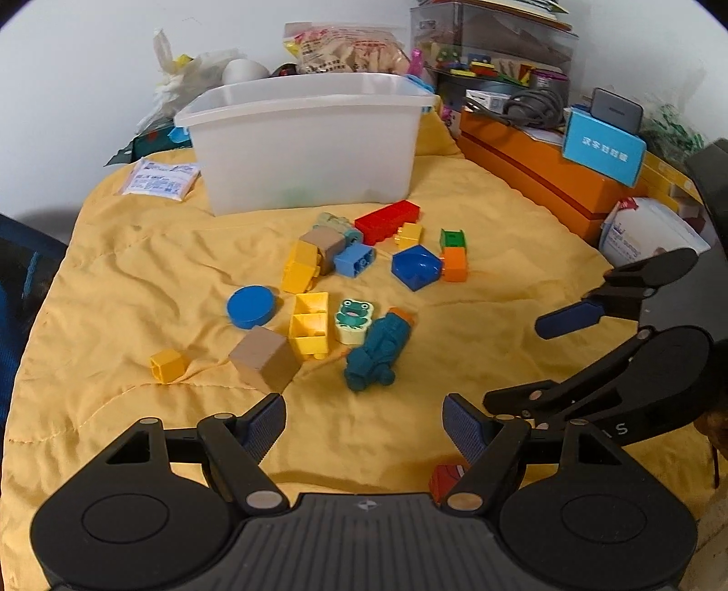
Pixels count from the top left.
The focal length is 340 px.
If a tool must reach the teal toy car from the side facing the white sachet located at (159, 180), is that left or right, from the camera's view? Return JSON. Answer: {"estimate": "left"}
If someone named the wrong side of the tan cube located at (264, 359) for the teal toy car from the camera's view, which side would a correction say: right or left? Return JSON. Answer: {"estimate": "right"}
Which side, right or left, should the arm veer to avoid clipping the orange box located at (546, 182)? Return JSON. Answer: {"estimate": "left"}
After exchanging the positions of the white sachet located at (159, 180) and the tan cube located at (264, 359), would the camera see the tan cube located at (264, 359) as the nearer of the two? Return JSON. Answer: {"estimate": "no"}
